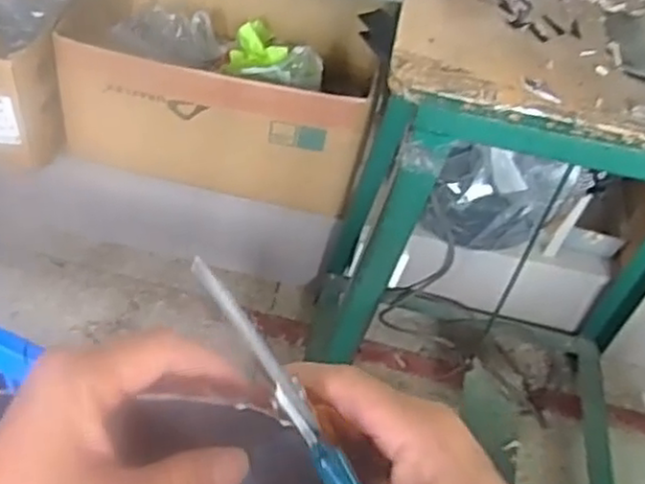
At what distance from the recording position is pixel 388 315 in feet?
4.39

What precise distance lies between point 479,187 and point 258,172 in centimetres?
37.1

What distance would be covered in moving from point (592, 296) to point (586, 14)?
2.359 ft

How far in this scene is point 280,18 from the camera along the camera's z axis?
52.81 inches

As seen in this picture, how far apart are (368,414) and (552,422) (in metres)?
1.08

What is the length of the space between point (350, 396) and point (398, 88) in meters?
0.36

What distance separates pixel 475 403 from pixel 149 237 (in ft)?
2.22

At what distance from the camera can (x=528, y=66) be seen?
23.78 inches

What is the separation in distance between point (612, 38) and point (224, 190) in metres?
0.75

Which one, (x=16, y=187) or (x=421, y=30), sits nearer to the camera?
(x=421, y=30)

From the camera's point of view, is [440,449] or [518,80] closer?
[440,449]

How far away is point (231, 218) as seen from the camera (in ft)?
4.27

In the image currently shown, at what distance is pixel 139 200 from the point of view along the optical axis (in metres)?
1.30

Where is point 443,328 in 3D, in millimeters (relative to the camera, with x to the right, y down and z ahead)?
(221, 163, 1364)

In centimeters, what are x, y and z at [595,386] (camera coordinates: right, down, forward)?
(46.2, 24.8, 128.1)

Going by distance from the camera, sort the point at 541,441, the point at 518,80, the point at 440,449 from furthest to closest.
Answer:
the point at 541,441 > the point at 518,80 > the point at 440,449

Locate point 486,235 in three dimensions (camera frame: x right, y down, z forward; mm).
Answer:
(265, -14, 1194)

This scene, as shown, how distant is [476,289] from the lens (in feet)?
4.22

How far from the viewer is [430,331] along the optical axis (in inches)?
54.54

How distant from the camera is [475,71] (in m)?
0.59

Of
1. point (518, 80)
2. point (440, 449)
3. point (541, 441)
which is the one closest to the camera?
point (440, 449)

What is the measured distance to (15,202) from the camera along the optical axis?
130.9 cm
